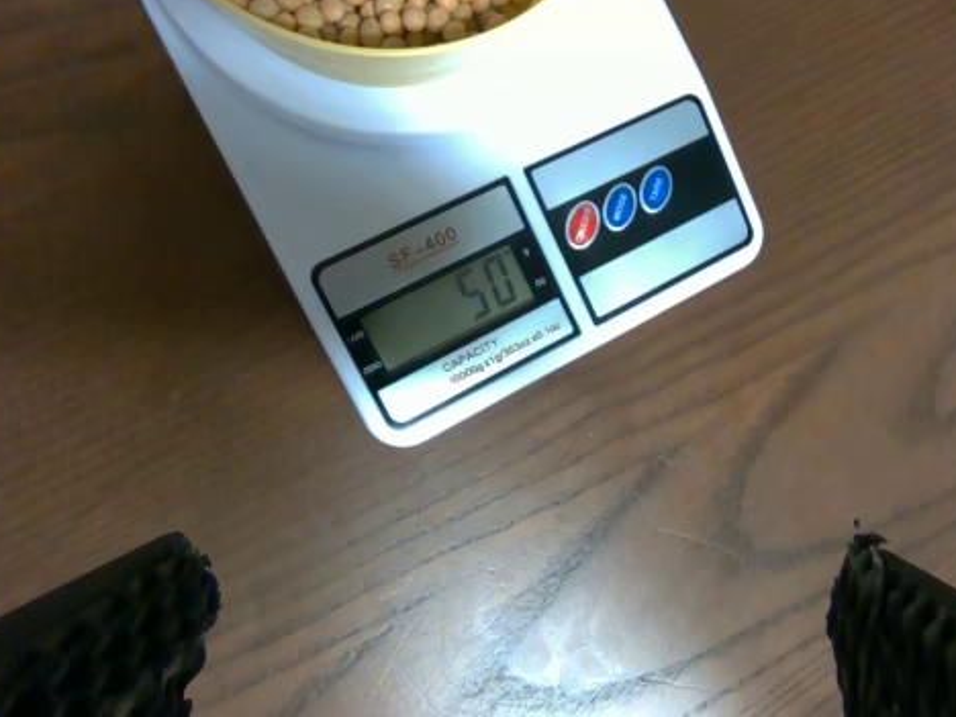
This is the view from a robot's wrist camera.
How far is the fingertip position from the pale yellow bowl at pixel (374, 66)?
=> approximately 130 millimeters
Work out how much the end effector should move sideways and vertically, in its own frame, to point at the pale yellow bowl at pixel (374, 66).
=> left: 38 millimeters, up: 63 millimeters
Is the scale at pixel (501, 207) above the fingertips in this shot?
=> yes
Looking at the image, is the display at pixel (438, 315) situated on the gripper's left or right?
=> left
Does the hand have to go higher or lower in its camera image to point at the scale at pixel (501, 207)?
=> up
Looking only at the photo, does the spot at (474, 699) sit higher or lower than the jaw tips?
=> lower
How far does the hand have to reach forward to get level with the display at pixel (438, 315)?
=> approximately 117 millimeters
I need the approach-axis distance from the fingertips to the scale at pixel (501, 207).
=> approximately 135 millimeters
